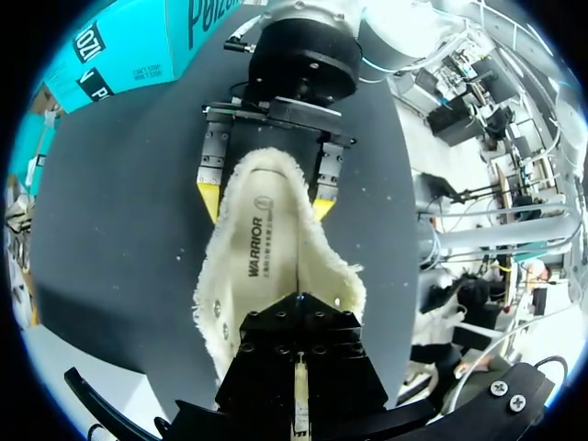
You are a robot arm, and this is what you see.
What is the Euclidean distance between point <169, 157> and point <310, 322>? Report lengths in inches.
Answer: 8.1 inches
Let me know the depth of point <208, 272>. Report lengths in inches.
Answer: 3.7 inches
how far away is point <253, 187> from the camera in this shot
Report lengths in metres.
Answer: 0.166 metres
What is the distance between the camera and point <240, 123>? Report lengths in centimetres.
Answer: 19.7 centimetres
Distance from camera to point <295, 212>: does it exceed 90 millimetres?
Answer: Yes
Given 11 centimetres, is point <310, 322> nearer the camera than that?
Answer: Yes
